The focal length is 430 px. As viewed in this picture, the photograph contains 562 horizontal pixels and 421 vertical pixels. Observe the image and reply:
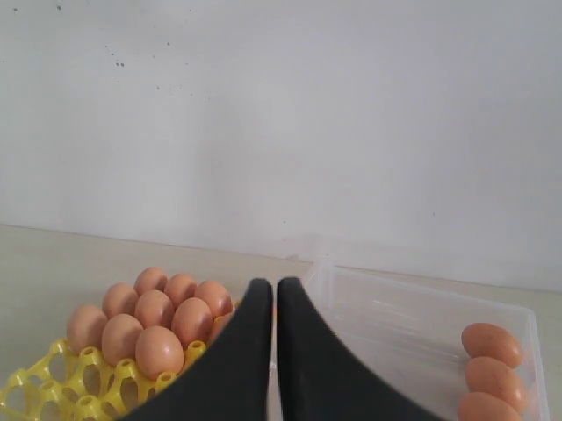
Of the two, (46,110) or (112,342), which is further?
(46,110)

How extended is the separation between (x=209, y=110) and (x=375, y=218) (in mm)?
309

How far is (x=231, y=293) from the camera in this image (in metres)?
0.642

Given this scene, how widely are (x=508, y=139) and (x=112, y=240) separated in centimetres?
69.9

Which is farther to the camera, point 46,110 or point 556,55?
point 46,110

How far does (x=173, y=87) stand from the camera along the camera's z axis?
687mm

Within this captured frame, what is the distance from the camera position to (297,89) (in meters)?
0.629

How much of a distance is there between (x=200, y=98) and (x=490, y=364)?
1.714 feet

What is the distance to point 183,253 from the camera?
78.0 cm

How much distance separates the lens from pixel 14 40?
0.747 metres

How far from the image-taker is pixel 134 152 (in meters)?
0.755

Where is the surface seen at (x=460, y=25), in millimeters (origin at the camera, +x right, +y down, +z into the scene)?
(224, -206, 540)

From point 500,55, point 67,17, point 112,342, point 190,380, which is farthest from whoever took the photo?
point 67,17

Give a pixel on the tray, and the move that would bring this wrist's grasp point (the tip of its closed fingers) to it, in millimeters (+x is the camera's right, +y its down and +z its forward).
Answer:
(53,386), offset (-207, 147, 281)

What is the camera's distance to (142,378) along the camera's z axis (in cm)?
41.9

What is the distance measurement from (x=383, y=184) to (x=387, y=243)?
0.322 feet

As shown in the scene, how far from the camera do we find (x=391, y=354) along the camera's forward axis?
506mm

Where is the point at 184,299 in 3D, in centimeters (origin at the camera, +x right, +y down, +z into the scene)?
(-11.4, 13.0, 52.5)

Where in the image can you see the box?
(395, 324)
